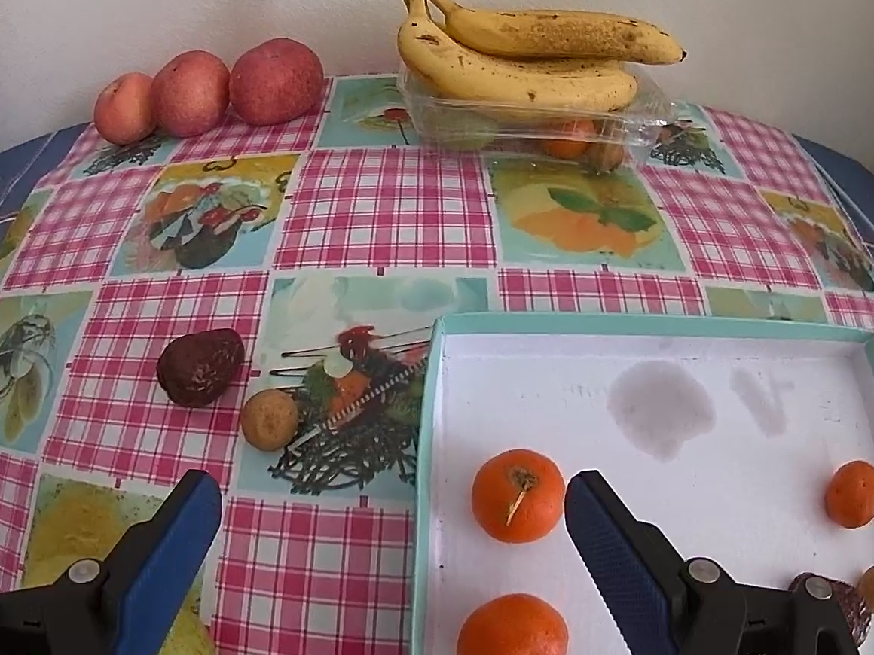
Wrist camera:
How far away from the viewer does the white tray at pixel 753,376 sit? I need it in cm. 19 cm
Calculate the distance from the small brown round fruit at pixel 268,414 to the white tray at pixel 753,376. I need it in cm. 25 cm
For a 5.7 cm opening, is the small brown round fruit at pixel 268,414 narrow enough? yes
